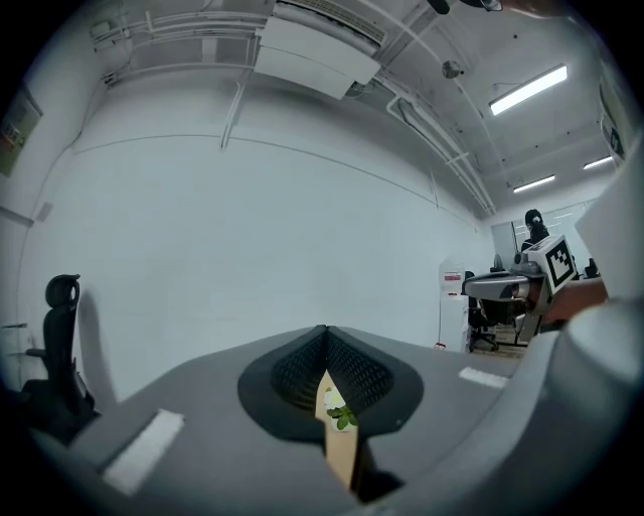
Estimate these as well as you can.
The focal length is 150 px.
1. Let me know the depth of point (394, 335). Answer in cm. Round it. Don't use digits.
One hundred thirteen centimetres
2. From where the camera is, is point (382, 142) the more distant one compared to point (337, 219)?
Yes
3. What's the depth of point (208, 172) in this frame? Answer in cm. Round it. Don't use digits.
Sixty-eight centimetres
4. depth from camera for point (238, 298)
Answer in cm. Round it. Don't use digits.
Seventy centimetres
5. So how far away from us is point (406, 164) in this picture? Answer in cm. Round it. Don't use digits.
One hundred fifty-five centimetres
